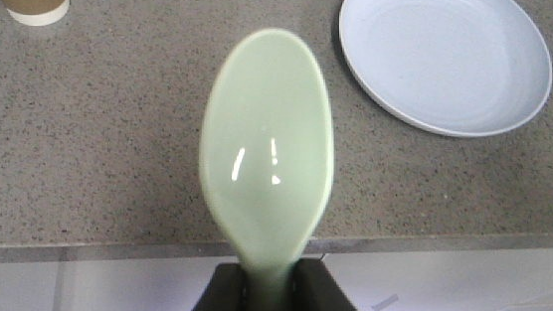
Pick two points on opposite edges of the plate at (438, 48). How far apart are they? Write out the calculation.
True span ≈ 22.5 cm
Edge pixels: (342, 7), (548, 95)
Apparent span = sqrt((548 - 342)^2 + (95 - 7)^2) = 224 px
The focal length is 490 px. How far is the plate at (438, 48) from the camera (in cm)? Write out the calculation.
Distance = focal length * true span / apparent span = 490 * 22.5 / 224 = 49.2 cm
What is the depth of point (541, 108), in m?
0.511
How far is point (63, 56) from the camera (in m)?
0.462
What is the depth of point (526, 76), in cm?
51.8
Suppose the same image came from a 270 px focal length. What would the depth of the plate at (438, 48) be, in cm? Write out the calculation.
Distance = focal length * true span / apparent span = 270 * 22.5 / 224 = 27.1 cm
